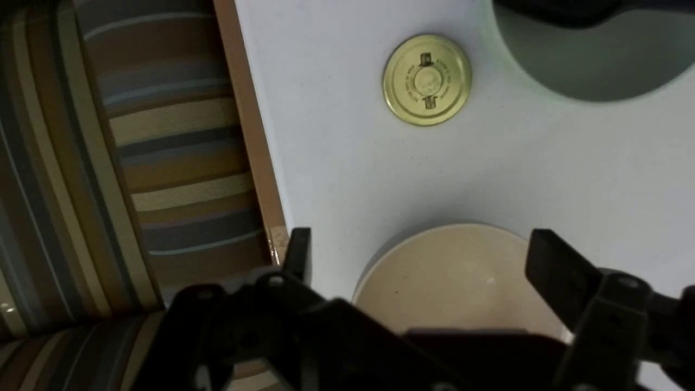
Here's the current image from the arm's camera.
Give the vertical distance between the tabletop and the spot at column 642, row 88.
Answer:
72 mm.
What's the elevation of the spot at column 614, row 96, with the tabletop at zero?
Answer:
71 mm.
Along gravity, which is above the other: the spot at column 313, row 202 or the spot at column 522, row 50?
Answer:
The spot at column 522, row 50.
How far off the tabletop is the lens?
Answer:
317 mm.
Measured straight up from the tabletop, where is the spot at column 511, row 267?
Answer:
23 mm.
